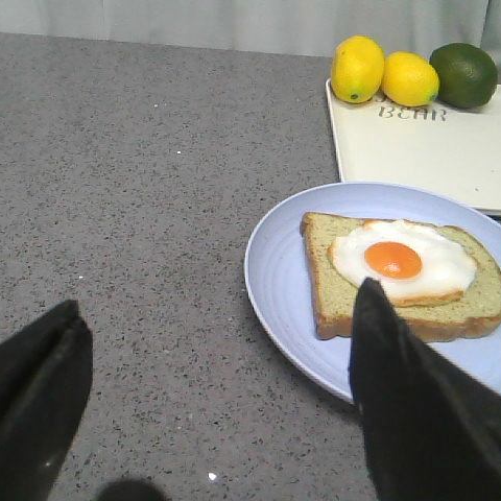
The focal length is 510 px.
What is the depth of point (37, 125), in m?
0.561
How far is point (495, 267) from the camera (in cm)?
39.0
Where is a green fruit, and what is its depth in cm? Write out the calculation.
Location: (467, 70)
Opposite edges: (457, 43), (474, 106)
Apparent span = √((474 − 457)² + (106 − 43)²) = 65 px
Actual span ≈ 7.7 cm
Distance = focal length × actual span / apparent span = 510 × 7.7 / 65 = 60.4 cm
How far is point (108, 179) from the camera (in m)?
0.493
